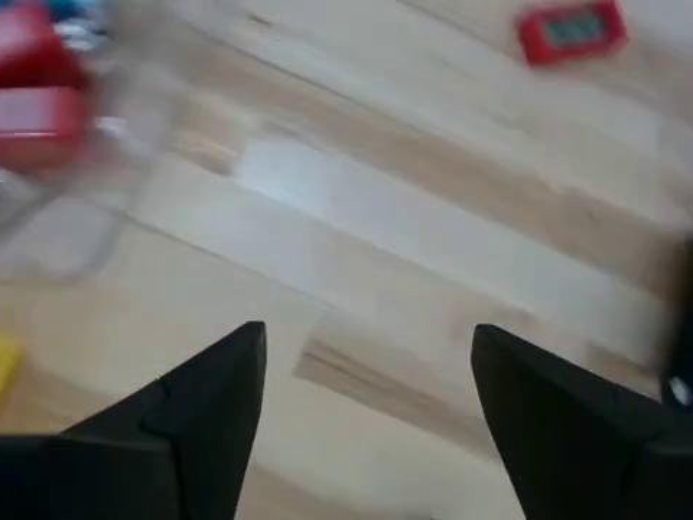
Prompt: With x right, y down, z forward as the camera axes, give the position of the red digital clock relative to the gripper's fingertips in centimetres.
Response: (14.4, -16.9, 19.3)

